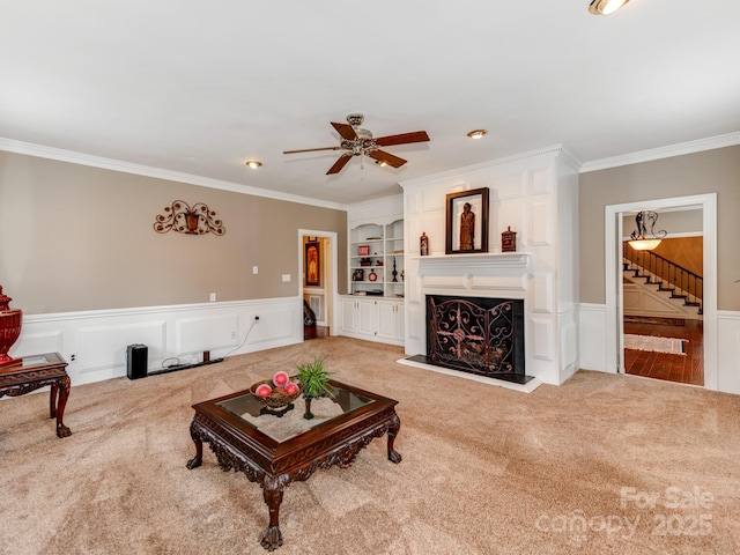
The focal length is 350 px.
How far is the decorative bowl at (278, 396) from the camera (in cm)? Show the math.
Edges: (249, 391), (302, 393)
Actual span: about 31.5 cm
Span in pixels = sqrt((302 - 249)^2 + (393 - 391)^2) = 53 px
Distance from the camera = focal length * actual span / span in pixels = 350 * 31.5 / 53 = 208.0 cm
